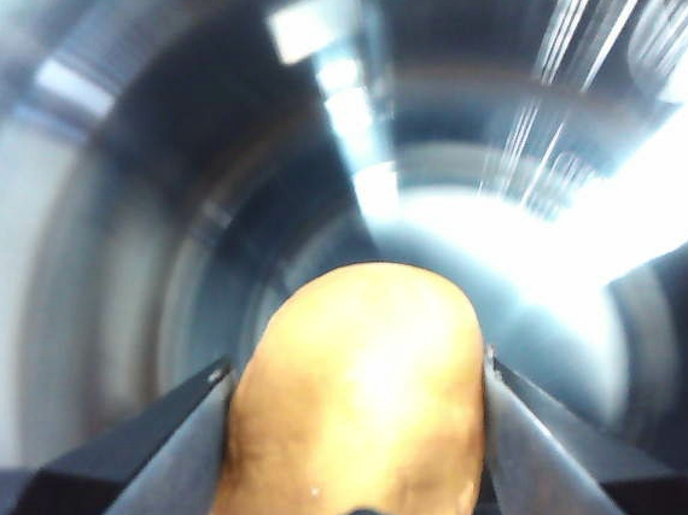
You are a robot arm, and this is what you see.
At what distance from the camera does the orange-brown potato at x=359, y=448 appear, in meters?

about 0.09 meters

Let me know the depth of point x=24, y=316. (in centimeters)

about 14 centimeters

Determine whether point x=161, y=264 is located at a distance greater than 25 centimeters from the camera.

no

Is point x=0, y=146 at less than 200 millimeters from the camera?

yes

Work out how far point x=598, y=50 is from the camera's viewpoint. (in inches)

about 6 inches

